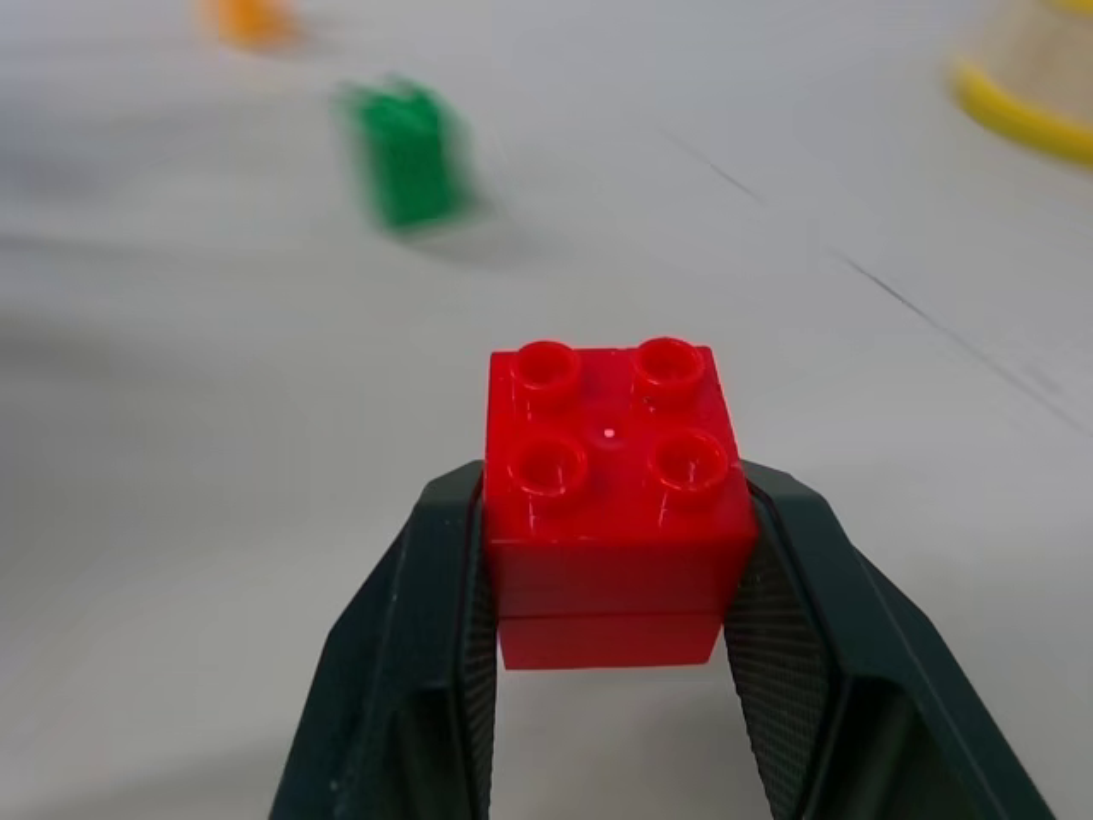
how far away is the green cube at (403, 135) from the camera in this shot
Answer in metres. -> 0.212
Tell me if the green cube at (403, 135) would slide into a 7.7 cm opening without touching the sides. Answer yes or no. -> yes
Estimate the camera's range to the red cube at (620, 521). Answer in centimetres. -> 7.3
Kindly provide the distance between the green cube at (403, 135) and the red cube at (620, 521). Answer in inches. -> 7.0
